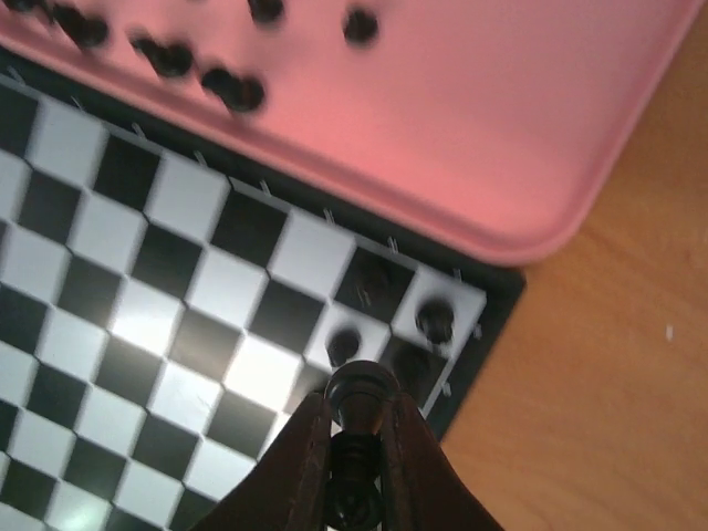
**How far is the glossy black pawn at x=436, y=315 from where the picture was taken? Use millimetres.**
189 millimetres.

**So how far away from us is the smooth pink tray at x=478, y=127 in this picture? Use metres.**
0.196 metres.

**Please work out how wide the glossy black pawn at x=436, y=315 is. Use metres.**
0.016 metres.

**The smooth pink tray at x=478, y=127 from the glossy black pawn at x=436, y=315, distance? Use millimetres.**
87 millimetres.

